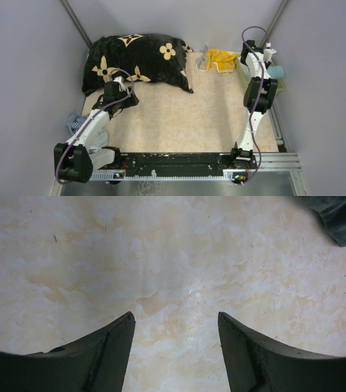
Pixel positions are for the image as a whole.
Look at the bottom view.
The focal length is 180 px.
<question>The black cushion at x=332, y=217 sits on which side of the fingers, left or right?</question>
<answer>In this image, the black cushion at x=332, y=217 sits on the gripper's right.</answer>
